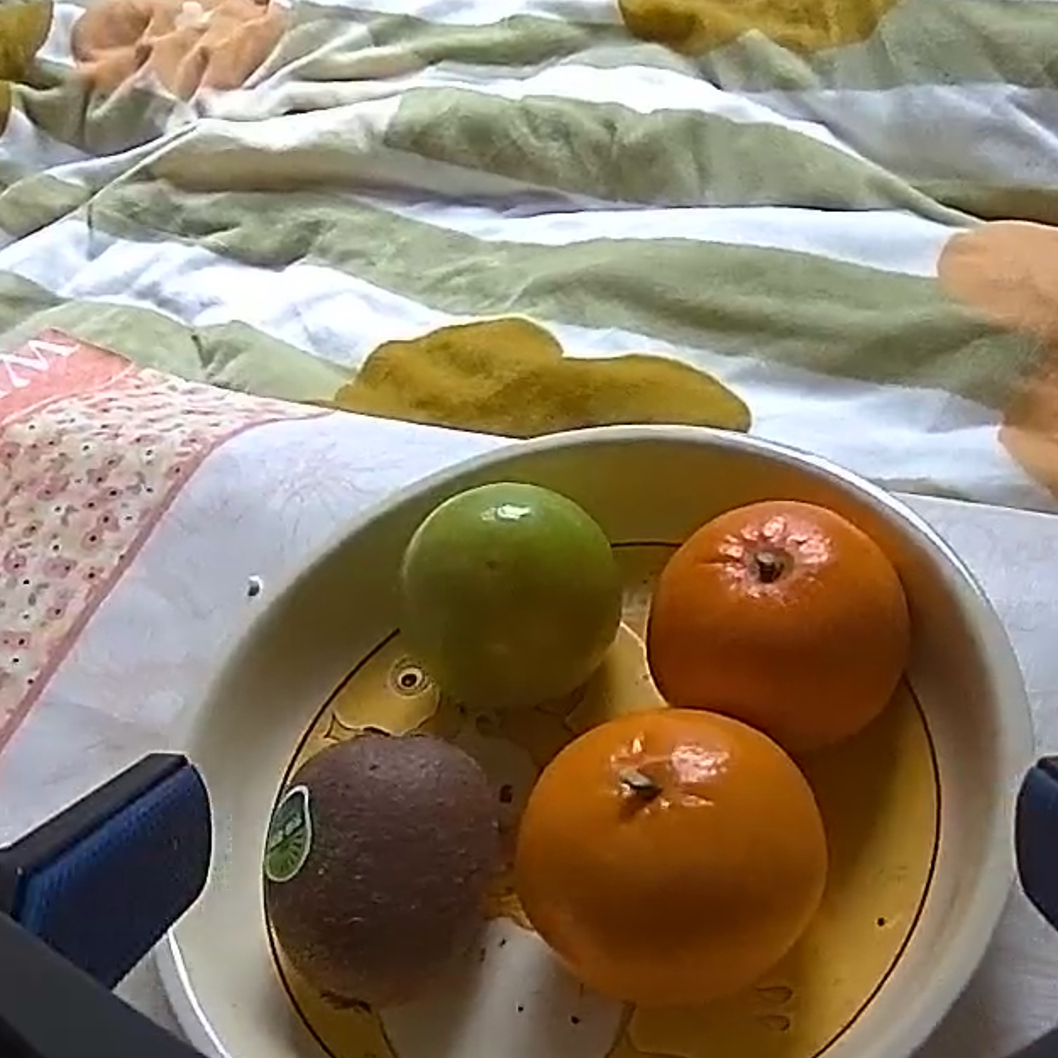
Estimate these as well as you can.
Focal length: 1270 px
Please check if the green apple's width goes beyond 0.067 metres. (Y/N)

N.

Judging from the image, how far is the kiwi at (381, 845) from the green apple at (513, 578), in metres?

About 0.070 metres.

